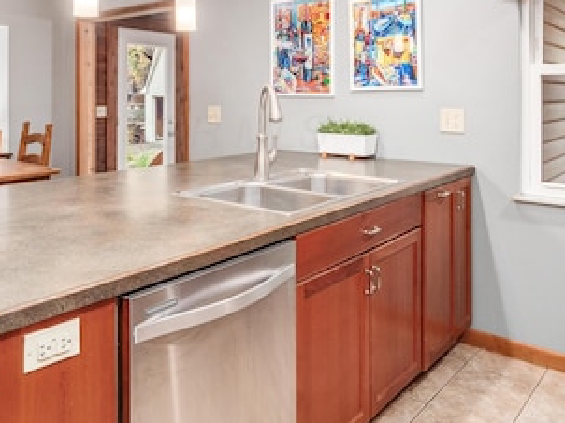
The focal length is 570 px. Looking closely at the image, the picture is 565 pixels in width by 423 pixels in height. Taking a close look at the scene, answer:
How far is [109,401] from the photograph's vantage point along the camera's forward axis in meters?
1.17

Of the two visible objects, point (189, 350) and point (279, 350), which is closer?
point (189, 350)

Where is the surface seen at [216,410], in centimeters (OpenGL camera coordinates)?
(-17, -47, -143)

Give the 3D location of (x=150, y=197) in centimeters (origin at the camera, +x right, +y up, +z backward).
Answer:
(-48, 5, -201)

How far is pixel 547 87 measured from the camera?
111 inches

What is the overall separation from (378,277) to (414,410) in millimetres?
654

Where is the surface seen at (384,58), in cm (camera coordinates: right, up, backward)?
(54, 83, -307)

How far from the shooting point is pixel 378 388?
2261mm

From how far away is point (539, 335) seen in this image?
290cm

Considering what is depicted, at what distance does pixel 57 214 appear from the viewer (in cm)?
169

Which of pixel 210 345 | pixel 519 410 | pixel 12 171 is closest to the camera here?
pixel 210 345

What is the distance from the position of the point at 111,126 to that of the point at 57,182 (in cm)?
285

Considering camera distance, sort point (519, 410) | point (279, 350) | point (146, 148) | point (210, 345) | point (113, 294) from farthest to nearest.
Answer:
point (146, 148)
point (519, 410)
point (279, 350)
point (210, 345)
point (113, 294)

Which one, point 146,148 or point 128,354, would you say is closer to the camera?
point 128,354

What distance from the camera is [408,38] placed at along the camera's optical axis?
2.98 meters

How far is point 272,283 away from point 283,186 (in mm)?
1019

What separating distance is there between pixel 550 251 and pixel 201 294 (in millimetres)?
2013

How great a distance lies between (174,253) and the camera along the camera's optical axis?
1.33 metres

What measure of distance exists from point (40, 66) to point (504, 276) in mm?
3777

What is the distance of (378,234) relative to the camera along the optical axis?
2.15m

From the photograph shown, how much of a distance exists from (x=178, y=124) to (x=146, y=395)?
3087mm

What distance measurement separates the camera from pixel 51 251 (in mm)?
1303
